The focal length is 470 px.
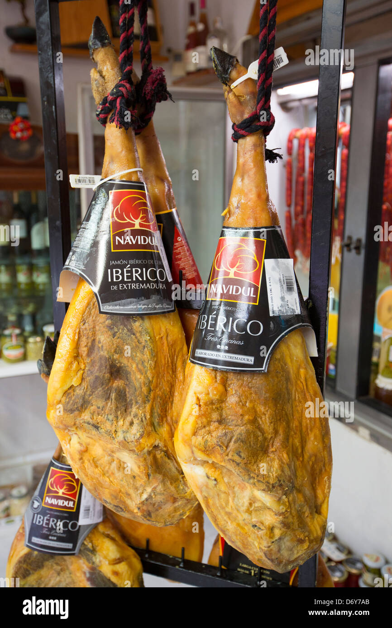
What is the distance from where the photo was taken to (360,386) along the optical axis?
221 centimetres

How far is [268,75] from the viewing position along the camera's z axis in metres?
0.59

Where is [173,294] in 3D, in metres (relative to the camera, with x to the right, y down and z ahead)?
(-0.04, -0.03, 0.76)

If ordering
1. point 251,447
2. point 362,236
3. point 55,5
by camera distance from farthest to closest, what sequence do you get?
1. point 362,236
2. point 55,5
3. point 251,447

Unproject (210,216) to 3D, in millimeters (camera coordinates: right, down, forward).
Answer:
(92, -612, 2951)

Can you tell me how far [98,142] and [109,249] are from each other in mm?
2112

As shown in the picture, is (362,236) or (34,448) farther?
(34,448)

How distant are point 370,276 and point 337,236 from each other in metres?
0.39

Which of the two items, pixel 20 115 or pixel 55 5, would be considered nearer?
pixel 55 5

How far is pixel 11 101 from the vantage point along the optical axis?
8.40 feet

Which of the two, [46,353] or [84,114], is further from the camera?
[84,114]

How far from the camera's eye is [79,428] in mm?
717

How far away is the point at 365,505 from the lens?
6.40 ft

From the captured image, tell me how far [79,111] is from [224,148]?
34.1 inches

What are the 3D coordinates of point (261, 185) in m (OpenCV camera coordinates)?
(0.09, -0.17, 0.64)

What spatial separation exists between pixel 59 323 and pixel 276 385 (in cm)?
48

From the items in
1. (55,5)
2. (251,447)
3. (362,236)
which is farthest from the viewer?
(362,236)

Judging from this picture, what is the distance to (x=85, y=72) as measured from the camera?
2.90m

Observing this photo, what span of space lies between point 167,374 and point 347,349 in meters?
1.67

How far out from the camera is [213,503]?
0.65 meters

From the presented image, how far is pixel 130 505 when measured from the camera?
29.4 inches

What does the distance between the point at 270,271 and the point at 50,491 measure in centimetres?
61

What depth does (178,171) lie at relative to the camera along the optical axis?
2863mm
